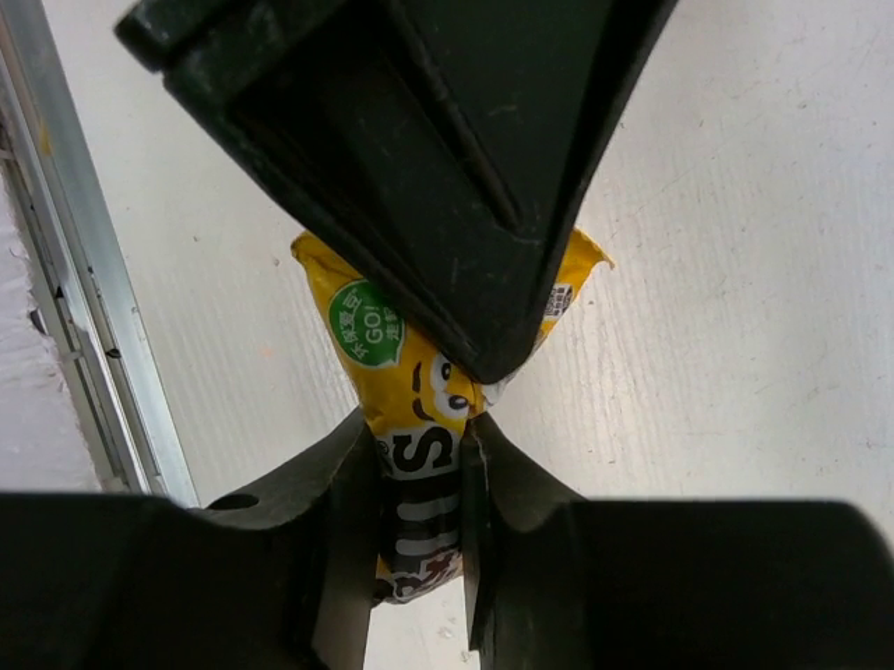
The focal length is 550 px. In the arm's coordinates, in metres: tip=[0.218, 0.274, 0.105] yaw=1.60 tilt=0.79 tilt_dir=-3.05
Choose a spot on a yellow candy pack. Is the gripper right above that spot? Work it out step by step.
Yellow candy pack: pixel (416, 398)
Going straight down, the gripper lands at: (424, 404)
Error right in the picture ≈ 0.002 m
Error up in the picture ≈ 0.010 m
Picture right, in the arm's axes = (cos(yaw), sin(yaw)) = (cos(1.60), sin(1.60)) = (-0.029, 1.000)
Picture up, in the arm's axes = (-sin(yaw), cos(yaw)) = (-1.000, -0.029)
Move = error right × picture right + error up × picture up = 0.002 × (-0.029, 1.000) + 0.010 × (-1.000, -0.029) = (-0.010, 0.002) m
Target = tip + move = (0.218, 0.274) + (-0.010, 0.002) = (0.208, 0.276) m
Length of the move = √((-0.010)² + 0.002²) = 0.010 m
Lined up (within 0.02 m)? 0.010 < 0.02, so yes
